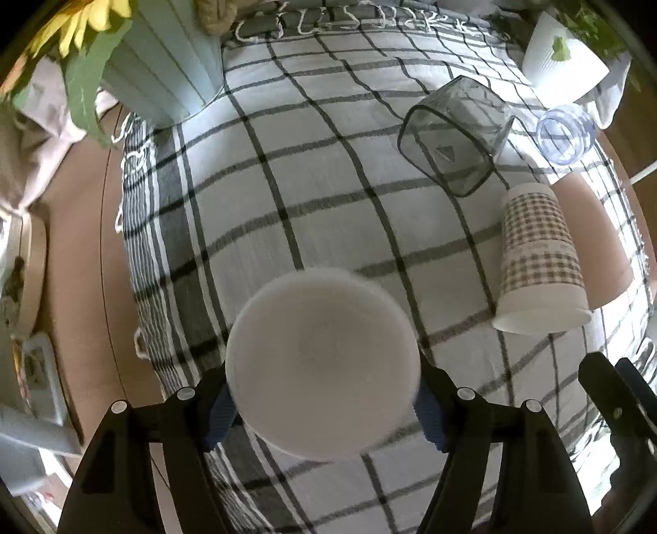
- From where this photo was taken, how far away is the cup at (322,364) in meters? Roughly is fine.
- The depth is 0.08 m.
- Who's farther from the camera here, the checked cloth at (287,197) or the point at (204,475)?
- The checked cloth at (287,197) sits farther back.
- Does the point at (447,429) lie farther from the camera than the point at (492,466)?
- no
- distance from the checked cloth at (287,197) to the cup at (322,364) in meters? Roughly is fine.
- Looks like 0.12 m.
- Which one's further back, the point at (167,184) or the point at (331,304)?
- The point at (167,184) is further away.
- Find the distance between the point at (416,216) and the camera. Measure in meters. Roughly is fine.
- I'd say 0.16 m.
- Please report the distance between the lens and the point at (426,88). Measure in meters. Roughly is fine.
- Close to 0.19 m.
- How much is the distance from the point at (447,429) to the point at (426,88) in meters? Roughly is fine.
- I'd say 0.28 m.
